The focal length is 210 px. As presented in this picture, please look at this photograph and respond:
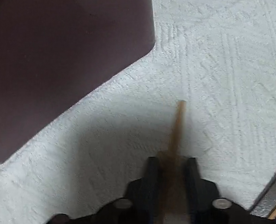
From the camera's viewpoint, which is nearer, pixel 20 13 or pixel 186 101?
pixel 20 13

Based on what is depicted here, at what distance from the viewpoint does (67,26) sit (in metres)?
0.091

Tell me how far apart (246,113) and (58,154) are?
0.132 meters

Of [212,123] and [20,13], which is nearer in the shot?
[20,13]

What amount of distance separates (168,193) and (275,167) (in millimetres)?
70

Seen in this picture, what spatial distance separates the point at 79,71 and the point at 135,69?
0.138ft

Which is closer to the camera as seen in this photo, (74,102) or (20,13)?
(20,13)

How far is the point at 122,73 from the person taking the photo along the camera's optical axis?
148 millimetres

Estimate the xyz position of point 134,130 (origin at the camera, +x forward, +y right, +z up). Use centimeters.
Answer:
(13.3, -0.3, -1.2)

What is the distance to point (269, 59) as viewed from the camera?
0.431 feet

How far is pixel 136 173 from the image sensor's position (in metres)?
0.125

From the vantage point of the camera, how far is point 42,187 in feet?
0.433

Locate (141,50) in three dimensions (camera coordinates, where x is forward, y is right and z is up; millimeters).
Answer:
(143, 2, 43)

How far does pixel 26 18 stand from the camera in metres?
0.073

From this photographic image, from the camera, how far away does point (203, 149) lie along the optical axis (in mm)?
121

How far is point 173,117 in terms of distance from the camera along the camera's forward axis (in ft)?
0.431

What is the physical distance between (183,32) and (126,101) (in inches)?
2.74
